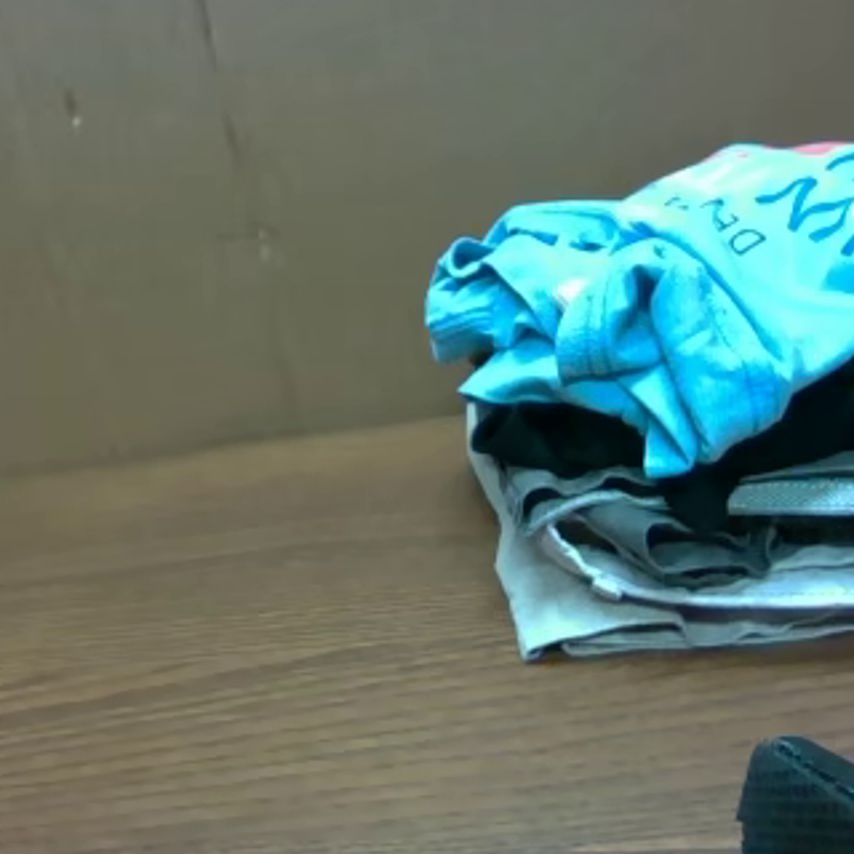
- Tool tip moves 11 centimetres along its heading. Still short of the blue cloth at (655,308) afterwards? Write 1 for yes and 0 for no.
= 1
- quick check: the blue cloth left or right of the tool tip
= right
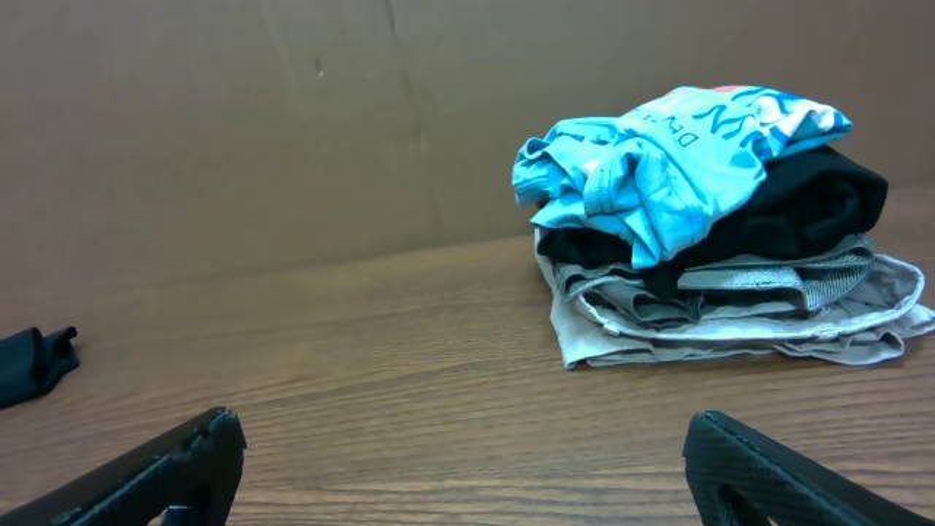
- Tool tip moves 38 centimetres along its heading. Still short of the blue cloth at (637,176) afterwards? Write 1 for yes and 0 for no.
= 0
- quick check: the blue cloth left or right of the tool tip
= right
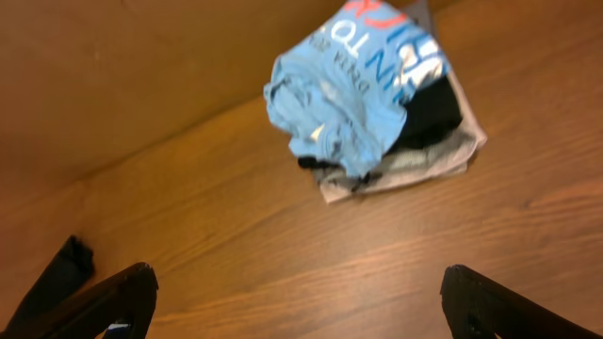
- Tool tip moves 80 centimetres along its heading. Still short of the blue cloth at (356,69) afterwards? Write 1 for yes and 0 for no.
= 0
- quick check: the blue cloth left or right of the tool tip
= right
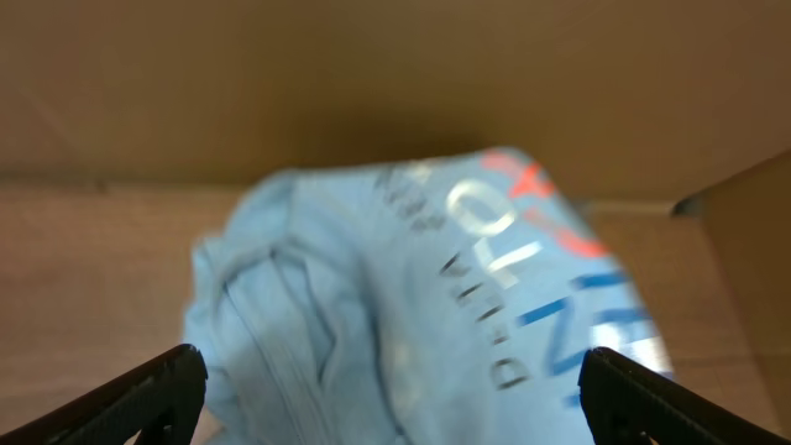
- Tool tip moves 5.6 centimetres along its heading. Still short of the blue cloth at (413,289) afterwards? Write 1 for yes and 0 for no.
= 1
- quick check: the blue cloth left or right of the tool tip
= right
